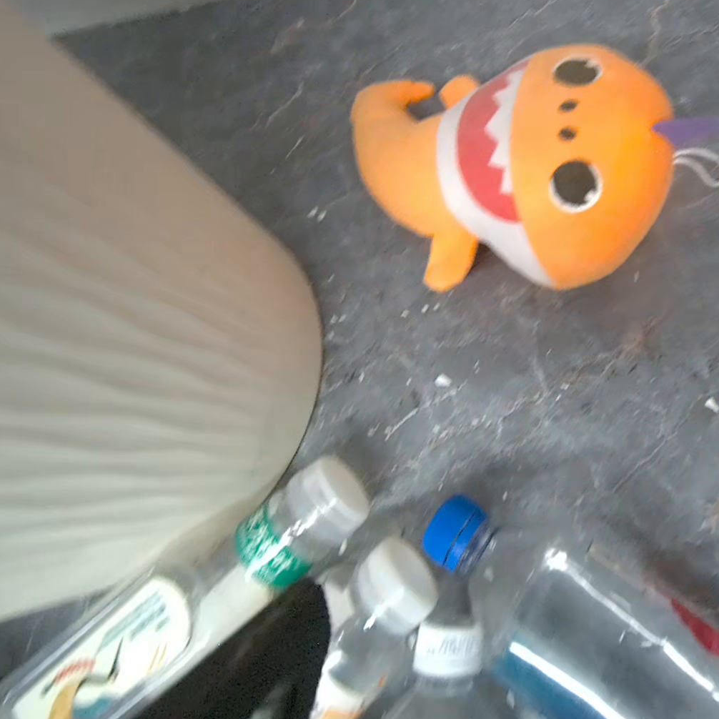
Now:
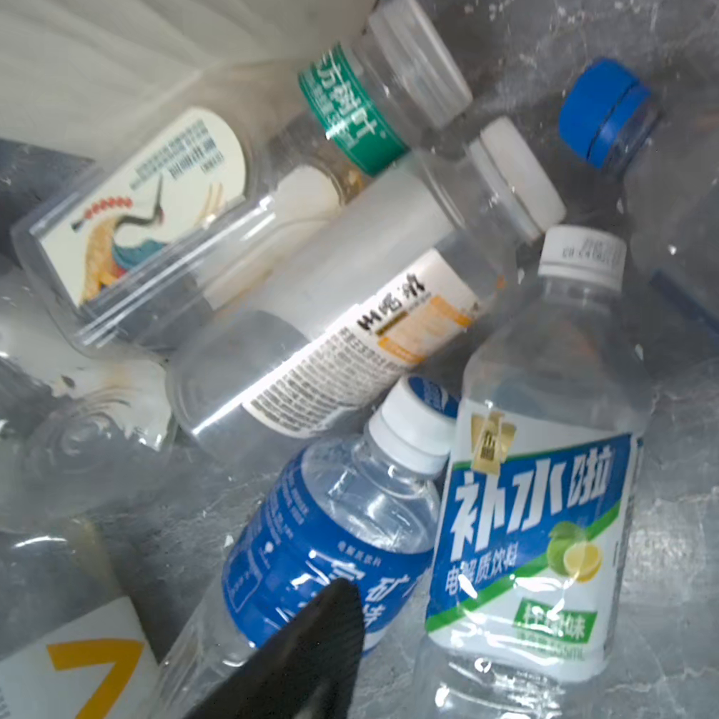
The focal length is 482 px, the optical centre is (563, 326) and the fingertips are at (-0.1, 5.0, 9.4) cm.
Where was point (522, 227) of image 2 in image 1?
[397, 631]
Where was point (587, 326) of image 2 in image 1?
[448, 712]
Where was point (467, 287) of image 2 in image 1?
[353, 695]
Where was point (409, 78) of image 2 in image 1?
[314, 523]
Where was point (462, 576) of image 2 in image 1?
out of view
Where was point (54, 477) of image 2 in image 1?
out of view
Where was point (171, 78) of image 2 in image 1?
[145, 545]
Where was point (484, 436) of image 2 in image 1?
out of view
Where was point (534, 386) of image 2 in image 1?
out of view
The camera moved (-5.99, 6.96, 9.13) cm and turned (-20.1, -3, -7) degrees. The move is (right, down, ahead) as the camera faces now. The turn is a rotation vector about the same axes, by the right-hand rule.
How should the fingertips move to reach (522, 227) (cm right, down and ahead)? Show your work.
Match in image 1: (397, 631)
Lens distortion: small, but non-square pixels can throw off triangulation
Depth ≈ 16.3 cm
Right of the camera ≈ -1.4 cm
Down from the camera ≈ -3.1 cm
From the fingertips = (right, down, depth) − fingertips = (-1.4, -3.1, 16.3) − (-0.1, 5.0, 9.4) = (-1.3, -8.1, 6.9) cm
Between the fingers? no
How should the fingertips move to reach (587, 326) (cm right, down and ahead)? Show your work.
Match in image 1: (448, 712)
Lens distortion: small, but non-square pixels can throw off triangulation
Depth ≈ 16.0 cm
Right of the camera = (x − centre x) × depth ÷ focal length = (587 − 563) × 16.0 ÷ 482 = 0.8 cm
Down from the camera = (y − centre y) × depth ÷ focal length = (326 − 326) × 16.0 ÷ 482 = 0.0 cm
From the fingertips = (right, down, depth) − fingertips = (0.8, 0.0, 16.0) − (-0.1, 5.0, 9.4) = (0.9, -5.0, 6.6) cm
Between the fingers? no
